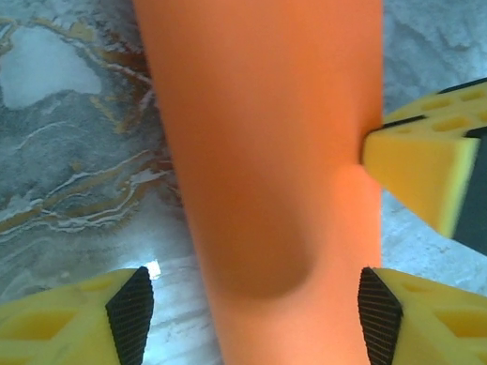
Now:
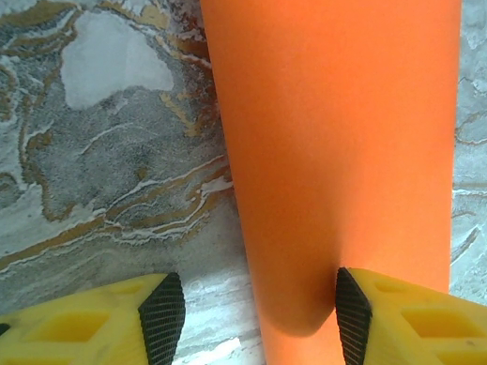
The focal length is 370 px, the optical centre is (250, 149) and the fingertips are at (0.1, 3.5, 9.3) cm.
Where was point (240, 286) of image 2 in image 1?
[173, 270]
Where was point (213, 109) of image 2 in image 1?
[137, 109]
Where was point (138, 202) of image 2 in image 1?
[72, 192]
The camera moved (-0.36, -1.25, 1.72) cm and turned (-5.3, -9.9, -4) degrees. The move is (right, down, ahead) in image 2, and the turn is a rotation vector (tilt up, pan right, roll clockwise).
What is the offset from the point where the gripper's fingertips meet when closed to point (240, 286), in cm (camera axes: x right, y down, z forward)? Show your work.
Same point in image 1: (173, 270)
Lens distortion: small
With the camera's turn undone = (173, 270) rotated by (5.3, 9.9, 4) degrees = (232, 228)
Shift in y = 228 − 286 = -58 px
Pixels from centre = 228 − 149 = 79 px
Depth = (focal length × move down − pixels from centre × move ahead) / shift = (370 × (-1.25) − 79 × 1.72) / (-58) = (-462.5 − 135.88) / (-58) = -598.38 / (-58) = 10.3 cm
Right of the camera = (x − centre x) × depth / focal length = (240 − 250) × 10.3 / 370 = -0.3 cm
Down from the camera = (y − centre y) × depth / focal length = (286 − 149) × 10.3 / 370 = 3.8 cm
Offset = (right, down, depth) − fingertips = (-0.3, 3.8, 10.3) − (0.1, 3.5, 9.3) = (-0.4, 0.3, 1.0) cm
Between the fingers? maybe
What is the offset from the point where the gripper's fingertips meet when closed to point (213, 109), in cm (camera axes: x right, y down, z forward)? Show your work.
Same point in image 1: (137, 109)
Lens distortion: small
With the camera's turn undone = (137, 109) rotated by (5.3, 9.9, 4) degrees = (207, 70)
Shift in y = 70 − 109 = -39 px
Pixels from centre = 70 − 149 = -79 px
Depth = (focal length × move down − pixels from centre × move ahead) / shift = (370 × (-1.25) − (-79) × 1.72) / (-39) = (-462.5 − (-135.88)) / (-39) = -326.62 / (-39) = 8.4 cm
Right of the camera = (x − centre x) × depth / focal length = (213 − 250) × 8.4 / 370 = -0.8 cm
Down from the camera = (y − centre y) × depth / focal length = (109 − 149) × 8.4 / 370 = -0.9 cm
Offset = (right, down, depth) − fingertips = (-0.8, -0.9, 8.4) − (0.1, 3.5, 9.3) = (-0.9, -4.4, -0.9) cm
Between the fingers? no
